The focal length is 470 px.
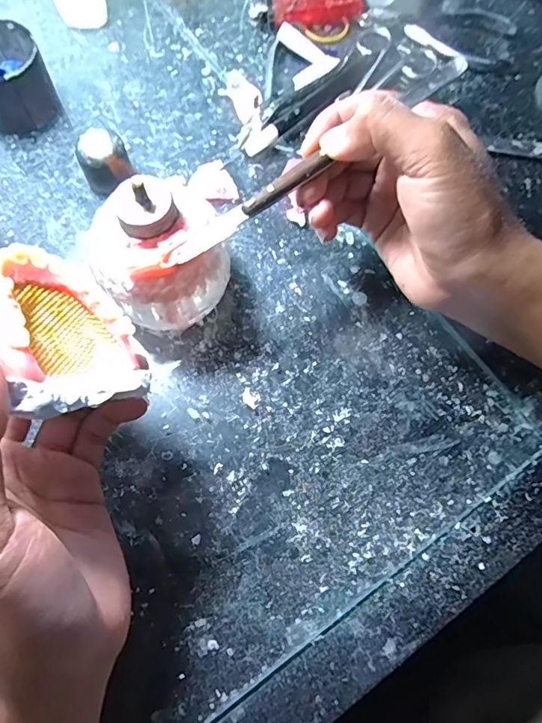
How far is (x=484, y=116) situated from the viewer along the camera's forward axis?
0.354 meters

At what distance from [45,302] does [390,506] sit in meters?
0.193

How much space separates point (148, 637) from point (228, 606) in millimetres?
41

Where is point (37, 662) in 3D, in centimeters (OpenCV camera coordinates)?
(-7.1, 9.2, 13.7)

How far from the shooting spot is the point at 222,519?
0.785 ft

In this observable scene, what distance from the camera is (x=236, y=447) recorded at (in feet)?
0.835

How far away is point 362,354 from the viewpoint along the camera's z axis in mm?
279

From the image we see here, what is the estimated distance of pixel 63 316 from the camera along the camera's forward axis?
0.200 meters

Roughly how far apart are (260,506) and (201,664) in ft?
0.256

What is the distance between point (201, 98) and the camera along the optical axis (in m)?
0.347

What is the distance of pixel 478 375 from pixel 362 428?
0.077m

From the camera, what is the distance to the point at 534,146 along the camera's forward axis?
339 millimetres

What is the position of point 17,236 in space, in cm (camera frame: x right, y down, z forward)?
(-15.8, -7.7, 29.9)

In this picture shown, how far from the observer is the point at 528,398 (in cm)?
27.4

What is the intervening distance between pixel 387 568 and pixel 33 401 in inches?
7.25

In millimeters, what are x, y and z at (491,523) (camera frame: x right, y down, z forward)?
(117, 86, 246)

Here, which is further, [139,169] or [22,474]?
[139,169]

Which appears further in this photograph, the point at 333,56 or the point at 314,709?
the point at 333,56

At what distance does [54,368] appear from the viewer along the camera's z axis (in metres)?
0.186

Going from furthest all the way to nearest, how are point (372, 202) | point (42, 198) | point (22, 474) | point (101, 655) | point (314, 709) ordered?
point (42, 198) → point (372, 202) → point (314, 709) → point (22, 474) → point (101, 655)

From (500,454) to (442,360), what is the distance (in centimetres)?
6.1

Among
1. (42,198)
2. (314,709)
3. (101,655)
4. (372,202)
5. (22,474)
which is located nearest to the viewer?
(101,655)
